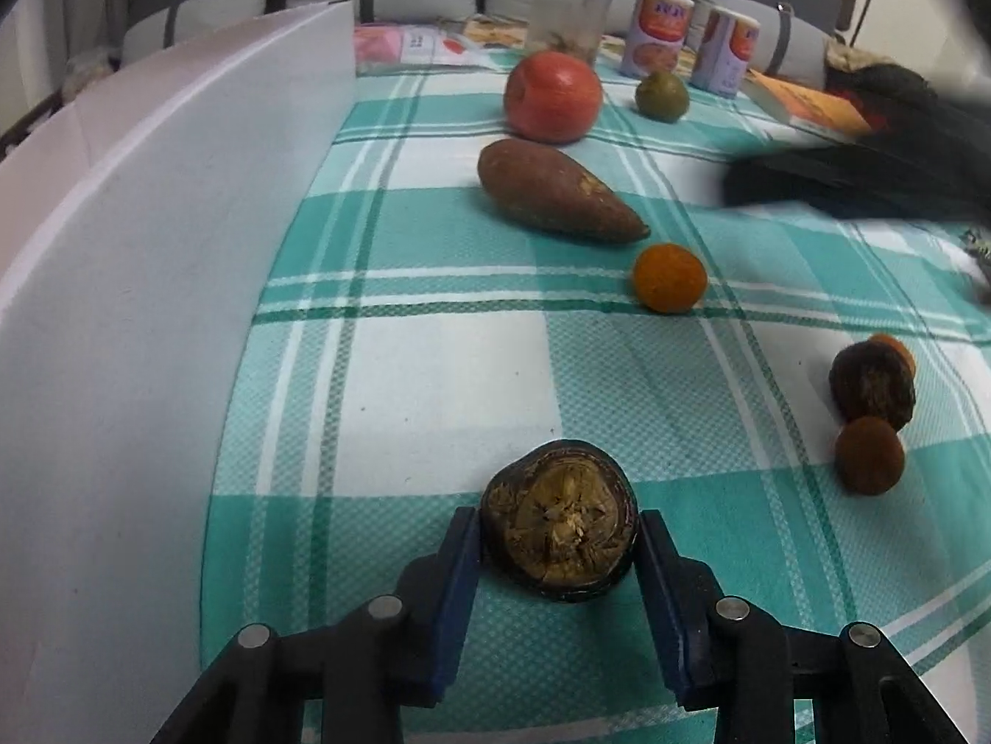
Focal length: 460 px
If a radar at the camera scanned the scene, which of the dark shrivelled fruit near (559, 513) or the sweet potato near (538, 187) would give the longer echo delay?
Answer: The sweet potato
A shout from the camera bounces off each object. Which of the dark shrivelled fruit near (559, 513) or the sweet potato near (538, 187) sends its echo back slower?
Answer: The sweet potato
